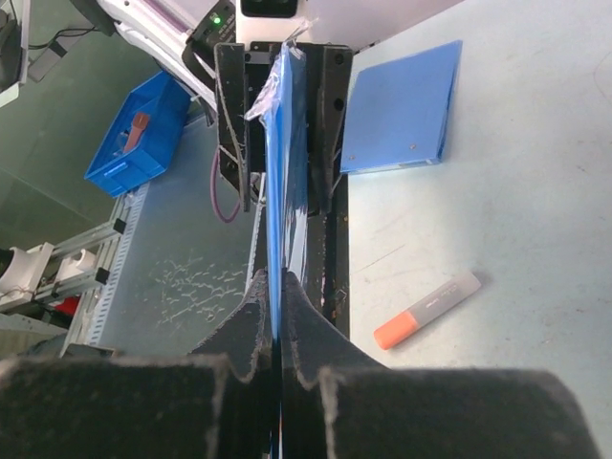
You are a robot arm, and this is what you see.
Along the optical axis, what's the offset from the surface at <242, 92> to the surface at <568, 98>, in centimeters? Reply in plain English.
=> The distance from the camera to the surface at <568, 98> minus the distance to the surface at <242, 92> comes out to 18.4 cm.
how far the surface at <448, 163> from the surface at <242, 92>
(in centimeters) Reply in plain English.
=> The distance from the surface at <448, 163> to the surface at <242, 92> is 31.6 cm.
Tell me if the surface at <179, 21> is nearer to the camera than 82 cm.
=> yes
